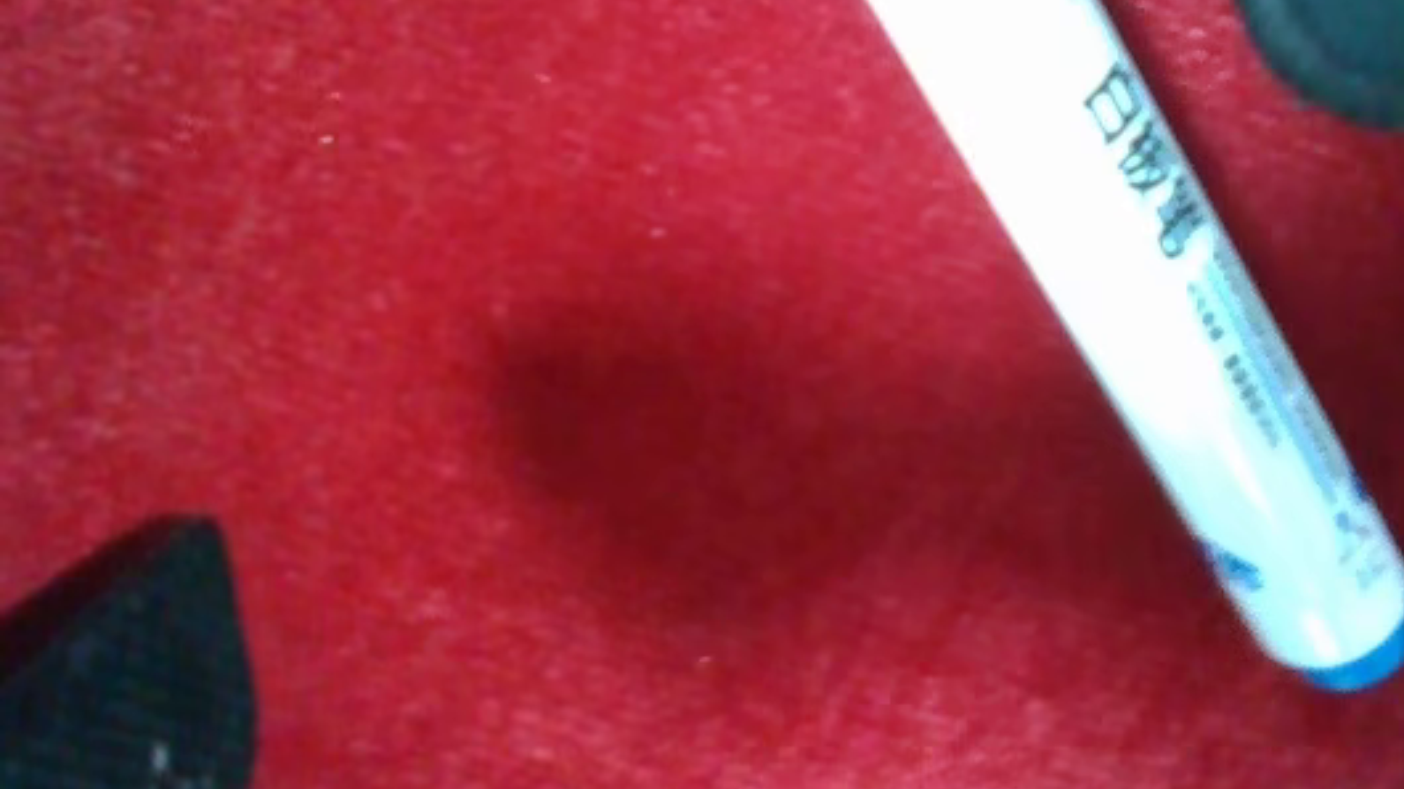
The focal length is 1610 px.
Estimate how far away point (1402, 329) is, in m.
0.159
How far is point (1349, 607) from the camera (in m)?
0.156
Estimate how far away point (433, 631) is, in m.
0.172
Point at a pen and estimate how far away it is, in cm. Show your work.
Position in the image: (1060, 91)
Edge pixels: (954, 143), (1121, 41)
Span in pixels = √((1121 − 954)² + (143 − 41)²) = 196 px
Real span ≈ 1.6 cm
Distance = focal length × real span / span in pixels = 1610 × 1.6 / 196 = 13.1 cm
